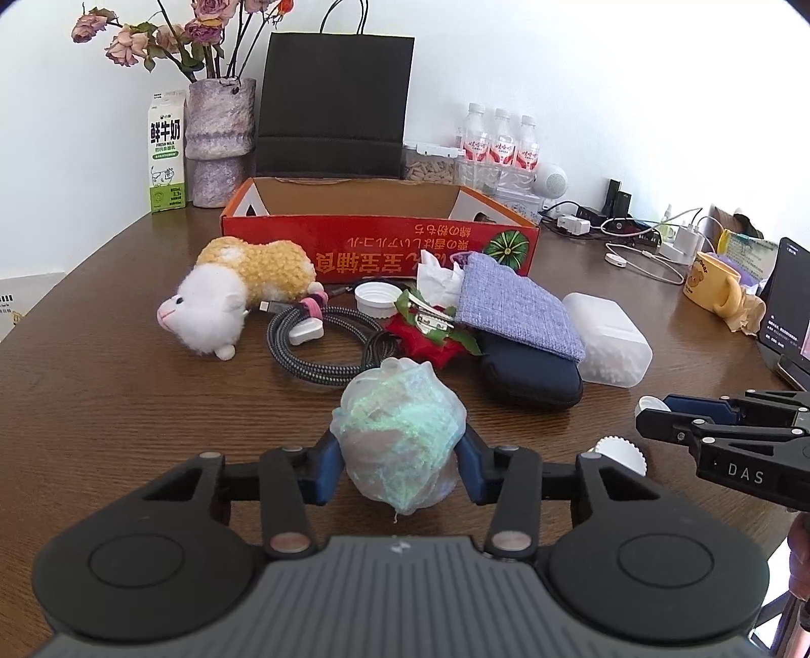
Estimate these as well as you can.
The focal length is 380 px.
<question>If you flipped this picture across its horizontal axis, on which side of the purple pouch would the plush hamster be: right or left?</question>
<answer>left</answer>
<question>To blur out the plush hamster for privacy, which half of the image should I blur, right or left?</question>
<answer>left</answer>
